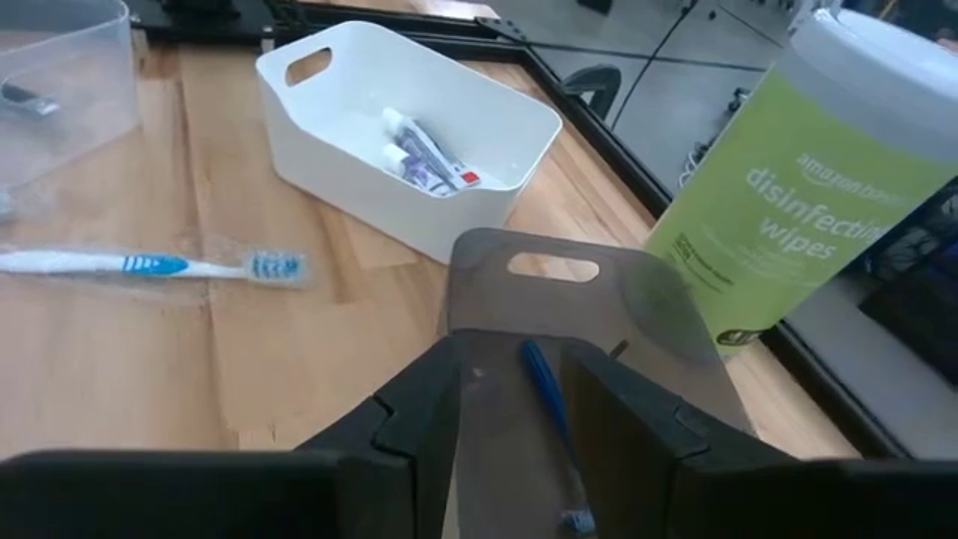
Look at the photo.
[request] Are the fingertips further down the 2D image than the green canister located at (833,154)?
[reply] yes
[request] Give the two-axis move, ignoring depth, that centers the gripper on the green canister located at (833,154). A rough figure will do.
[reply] right by 17 cm / up by 3 cm
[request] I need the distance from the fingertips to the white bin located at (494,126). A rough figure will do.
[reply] approximately 33 cm
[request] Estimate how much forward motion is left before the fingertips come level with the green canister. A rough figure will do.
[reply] approximately 15 cm
